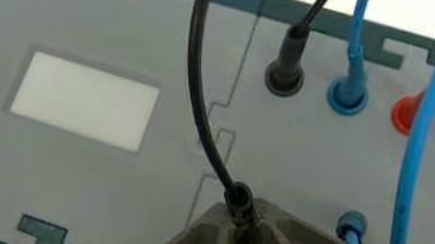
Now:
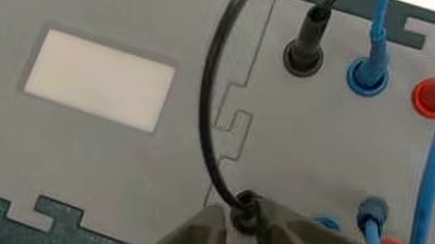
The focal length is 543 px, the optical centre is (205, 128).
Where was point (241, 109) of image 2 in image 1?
[223, 128]
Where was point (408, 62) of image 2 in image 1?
[388, 82]
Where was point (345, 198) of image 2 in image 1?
[327, 214]
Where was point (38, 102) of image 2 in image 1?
[24, 122]
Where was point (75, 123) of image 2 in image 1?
[60, 143]
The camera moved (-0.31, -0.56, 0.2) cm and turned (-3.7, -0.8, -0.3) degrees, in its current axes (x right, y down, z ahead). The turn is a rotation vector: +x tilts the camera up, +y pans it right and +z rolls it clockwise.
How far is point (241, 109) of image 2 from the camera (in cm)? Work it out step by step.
Same point in image 1: (223, 128)
Lens distortion: small
Corrected for the turn = (223, 128) rotated by (3.7, 0.8, 0.3) degrees = (231, 93)
Parallax in y = 93 - 109 = -16 px
Pixels from centre = 93 - 128 = -35 px
Depth = (focal length · move down - pixels from centre · move ahead) / parallax = (543 · (-0.56) - (-35) · 0.2) / (-16) = (-304.08 - (-7)) / (-16) = -297.08 / (-16) = 18.6 cm
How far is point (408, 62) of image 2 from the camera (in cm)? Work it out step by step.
Same point in image 1: (388, 82)
Lens distortion: small
Corrected for the turn = (388, 82) rotated by (3.7, 0.8, 0.3) degrees = (398, 47)
Parallax in y = 47 - 62 = -15 px
Pixels from centre = 47 - 128 = -81 px
Depth = (focal length · move down - pixels from centre · move ahead) / parallax = (543 · (-0.56) - (-81) · 0.2) / (-15) = (-304.08 - (-16.2)) / (-15) = -287.88 / (-15) = 19.2 cm
